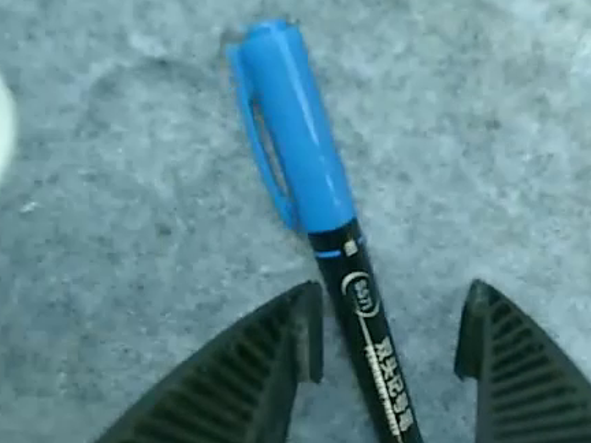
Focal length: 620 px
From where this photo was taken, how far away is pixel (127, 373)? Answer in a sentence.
Seen from the camera, pixel (127, 373) lies at a depth of 6.1 inches.
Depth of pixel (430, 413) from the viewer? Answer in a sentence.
From where the picture was taken, pixel (430, 413) is about 5.9 inches away.
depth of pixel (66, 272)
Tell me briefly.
The distance between the lens and pixel (66, 272) is 5.8 inches.
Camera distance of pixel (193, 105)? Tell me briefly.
The depth of pixel (193, 105) is 5.0 inches.
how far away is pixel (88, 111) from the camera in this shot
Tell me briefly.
Pixel (88, 111) sits 5.2 inches from the camera.
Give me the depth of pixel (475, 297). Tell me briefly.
The depth at pixel (475, 297) is 5.0 inches.
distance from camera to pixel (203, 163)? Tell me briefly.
The distance from the camera to pixel (203, 163) is 5.2 inches.
